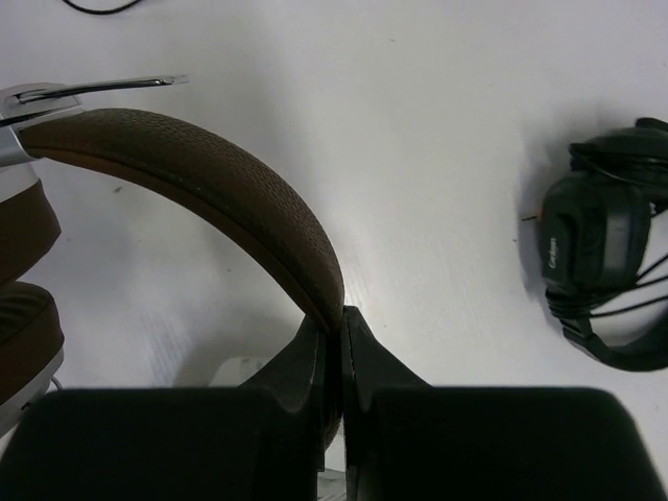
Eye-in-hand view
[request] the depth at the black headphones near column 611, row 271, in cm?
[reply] About 26.8 cm.
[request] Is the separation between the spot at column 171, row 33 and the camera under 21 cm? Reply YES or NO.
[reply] NO.
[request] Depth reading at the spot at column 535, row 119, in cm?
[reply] About 32.2 cm.
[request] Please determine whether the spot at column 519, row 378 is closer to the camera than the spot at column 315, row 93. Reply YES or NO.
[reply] NO.
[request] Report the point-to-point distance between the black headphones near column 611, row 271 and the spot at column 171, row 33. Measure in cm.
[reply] About 33.9 cm.
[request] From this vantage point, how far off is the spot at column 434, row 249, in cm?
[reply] About 32.5 cm.
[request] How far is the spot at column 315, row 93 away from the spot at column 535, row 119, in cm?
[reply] About 17.4 cm.
